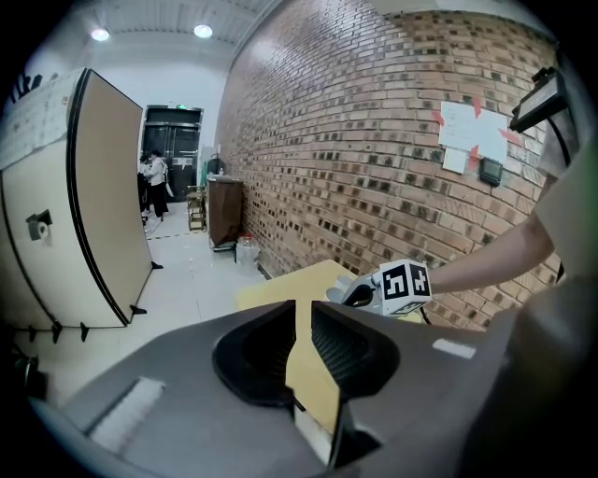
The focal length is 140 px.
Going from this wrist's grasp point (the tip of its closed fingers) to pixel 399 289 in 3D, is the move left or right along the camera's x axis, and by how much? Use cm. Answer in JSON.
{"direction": "right", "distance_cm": 14.8}

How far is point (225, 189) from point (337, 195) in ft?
4.497

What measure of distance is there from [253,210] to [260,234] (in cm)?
32.8

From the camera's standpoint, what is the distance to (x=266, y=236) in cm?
151.2

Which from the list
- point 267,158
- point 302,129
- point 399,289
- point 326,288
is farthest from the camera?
point 267,158

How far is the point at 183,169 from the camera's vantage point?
3.603 m

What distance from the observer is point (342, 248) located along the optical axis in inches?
32.29

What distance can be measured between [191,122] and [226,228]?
451.6 cm

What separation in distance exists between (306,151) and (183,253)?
2119 millimetres

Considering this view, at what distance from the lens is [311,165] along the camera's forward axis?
916 millimetres

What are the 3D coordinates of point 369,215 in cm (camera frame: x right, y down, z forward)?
(35.1, -9.2, 67.1)

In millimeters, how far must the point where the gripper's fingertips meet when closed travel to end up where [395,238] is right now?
645

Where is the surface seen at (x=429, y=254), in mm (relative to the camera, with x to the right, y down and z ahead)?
(550, 90, 475)

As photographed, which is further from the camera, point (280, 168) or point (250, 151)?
point (250, 151)

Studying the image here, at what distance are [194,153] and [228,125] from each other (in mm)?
2234

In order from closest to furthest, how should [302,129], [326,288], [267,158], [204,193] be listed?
[326,288] → [302,129] → [267,158] → [204,193]

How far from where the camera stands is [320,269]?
76.6 cm

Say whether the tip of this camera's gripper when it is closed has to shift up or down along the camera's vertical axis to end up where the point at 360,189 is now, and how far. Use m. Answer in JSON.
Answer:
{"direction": "up", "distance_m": 0.286}

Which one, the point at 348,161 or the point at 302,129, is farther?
the point at 302,129

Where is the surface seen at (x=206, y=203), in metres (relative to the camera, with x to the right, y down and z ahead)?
(-1.252, -0.395, 1.673)

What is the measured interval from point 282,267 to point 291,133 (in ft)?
3.994

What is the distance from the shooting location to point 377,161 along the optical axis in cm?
59.5

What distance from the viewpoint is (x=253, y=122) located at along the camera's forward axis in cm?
152.5

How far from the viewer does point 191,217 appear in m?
2.594

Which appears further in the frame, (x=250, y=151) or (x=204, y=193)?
(x=204, y=193)

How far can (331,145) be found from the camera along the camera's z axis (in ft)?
2.534

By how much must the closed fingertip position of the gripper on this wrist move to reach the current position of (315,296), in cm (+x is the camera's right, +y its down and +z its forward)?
(5.5, 21.4, 45.5)
